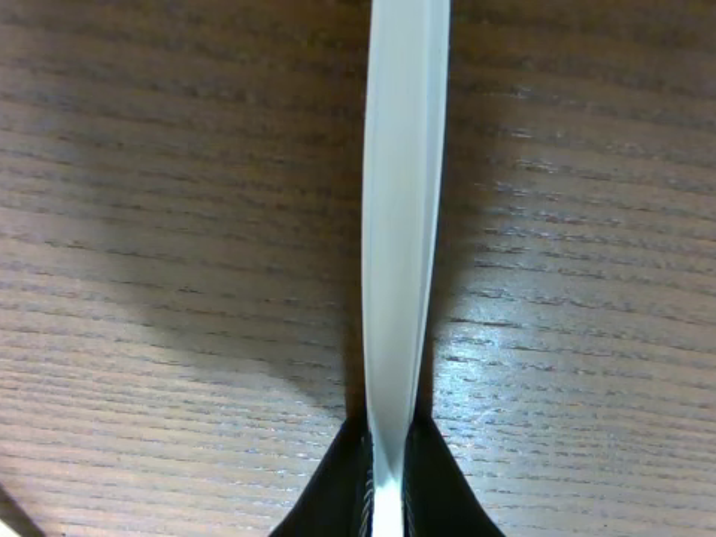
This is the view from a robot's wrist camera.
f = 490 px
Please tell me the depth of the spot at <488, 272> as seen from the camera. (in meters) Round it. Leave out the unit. 0.07
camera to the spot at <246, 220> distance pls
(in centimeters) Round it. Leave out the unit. 7
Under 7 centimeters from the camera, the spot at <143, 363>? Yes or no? no
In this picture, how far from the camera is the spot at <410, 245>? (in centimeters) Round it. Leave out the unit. 7
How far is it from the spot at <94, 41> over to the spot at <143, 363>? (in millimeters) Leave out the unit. 53
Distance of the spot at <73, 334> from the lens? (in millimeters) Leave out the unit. 84
